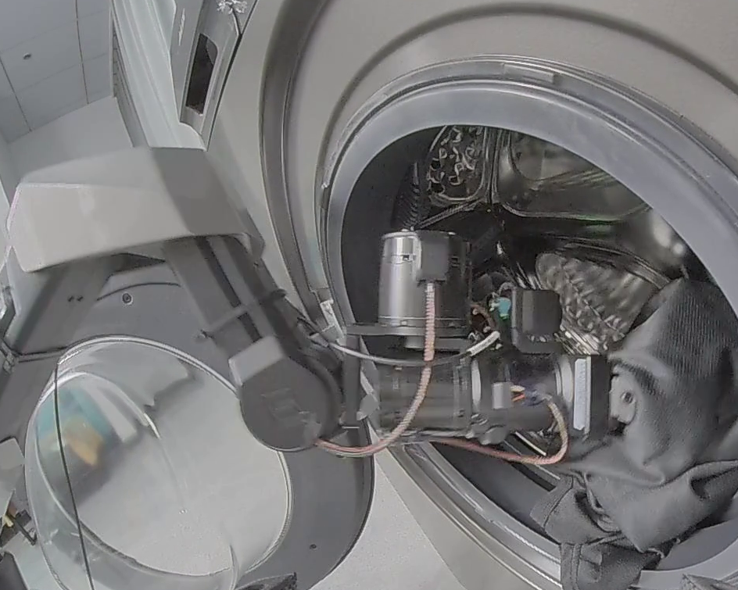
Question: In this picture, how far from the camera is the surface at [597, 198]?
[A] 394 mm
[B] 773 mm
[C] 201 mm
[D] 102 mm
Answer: A

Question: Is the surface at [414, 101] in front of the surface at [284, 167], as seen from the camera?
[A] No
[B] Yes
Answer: B

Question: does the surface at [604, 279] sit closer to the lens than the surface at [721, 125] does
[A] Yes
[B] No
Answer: B

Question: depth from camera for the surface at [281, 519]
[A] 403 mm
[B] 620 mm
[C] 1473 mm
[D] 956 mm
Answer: A

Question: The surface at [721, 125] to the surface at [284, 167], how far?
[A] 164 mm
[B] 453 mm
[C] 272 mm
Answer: C

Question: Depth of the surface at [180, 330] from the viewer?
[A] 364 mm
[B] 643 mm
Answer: A

